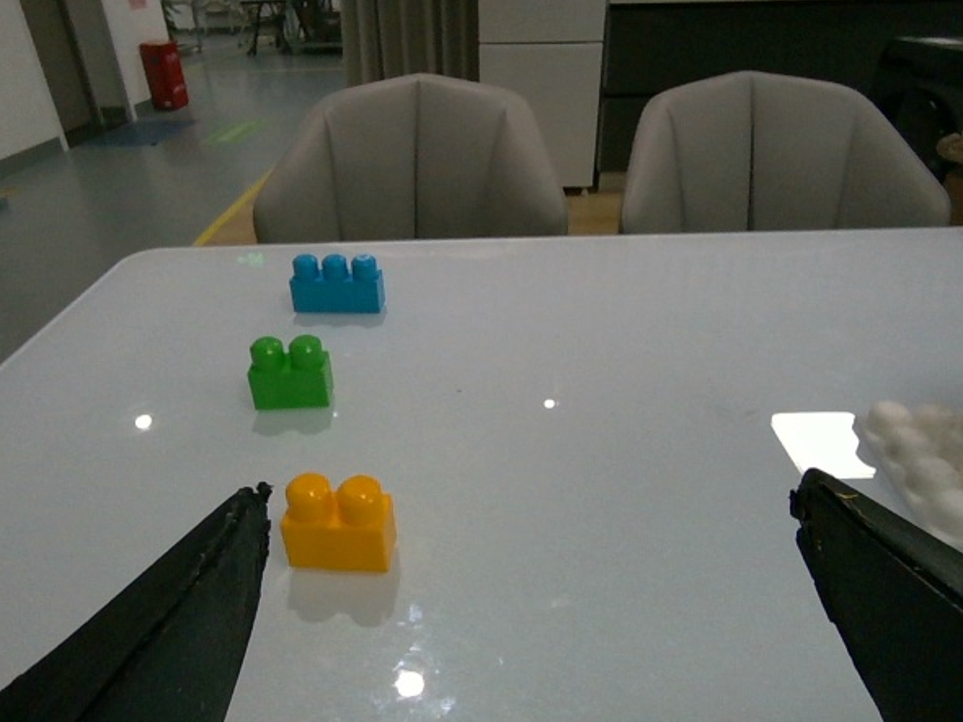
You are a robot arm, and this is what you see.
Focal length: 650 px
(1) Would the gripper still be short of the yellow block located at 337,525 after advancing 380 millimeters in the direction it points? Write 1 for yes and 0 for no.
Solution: 0
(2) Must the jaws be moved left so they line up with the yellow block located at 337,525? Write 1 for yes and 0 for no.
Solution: 1
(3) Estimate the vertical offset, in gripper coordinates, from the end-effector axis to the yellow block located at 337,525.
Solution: 219 millimeters down
